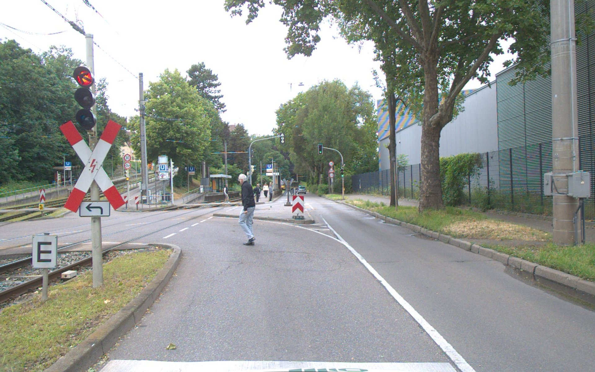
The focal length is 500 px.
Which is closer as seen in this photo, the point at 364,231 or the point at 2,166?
the point at 364,231

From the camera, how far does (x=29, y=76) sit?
65.0m

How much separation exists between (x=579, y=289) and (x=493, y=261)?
2.76 m

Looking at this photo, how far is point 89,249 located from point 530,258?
10356mm

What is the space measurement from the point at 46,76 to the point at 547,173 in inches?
2927

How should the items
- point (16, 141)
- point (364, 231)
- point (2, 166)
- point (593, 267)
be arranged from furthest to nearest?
point (16, 141) → point (2, 166) → point (364, 231) → point (593, 267)

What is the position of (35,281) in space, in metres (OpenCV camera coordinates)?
(-4.57, 1.61, 8.57)

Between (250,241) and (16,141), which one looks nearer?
(250,241)

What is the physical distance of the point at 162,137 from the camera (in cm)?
5765

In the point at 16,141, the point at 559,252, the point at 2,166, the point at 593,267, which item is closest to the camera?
the point at 593,267

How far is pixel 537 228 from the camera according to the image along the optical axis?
47.7ft

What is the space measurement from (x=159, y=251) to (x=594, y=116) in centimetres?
1763

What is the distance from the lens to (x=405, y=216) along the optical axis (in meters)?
21.2

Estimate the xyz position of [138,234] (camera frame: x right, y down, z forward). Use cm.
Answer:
(-551, 163, 1680)

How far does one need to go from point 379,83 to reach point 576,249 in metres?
20.8

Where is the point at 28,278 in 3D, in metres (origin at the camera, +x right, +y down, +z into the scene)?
(-5.41, 1.81, 9.90)

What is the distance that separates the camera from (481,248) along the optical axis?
12.1 m

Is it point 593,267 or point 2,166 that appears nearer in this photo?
point 593,267

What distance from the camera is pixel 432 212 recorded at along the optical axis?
737 inches

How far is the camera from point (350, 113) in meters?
72.7

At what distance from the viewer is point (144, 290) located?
676 cm

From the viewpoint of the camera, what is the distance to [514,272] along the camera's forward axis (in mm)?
9357

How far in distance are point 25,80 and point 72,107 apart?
36.2 ft
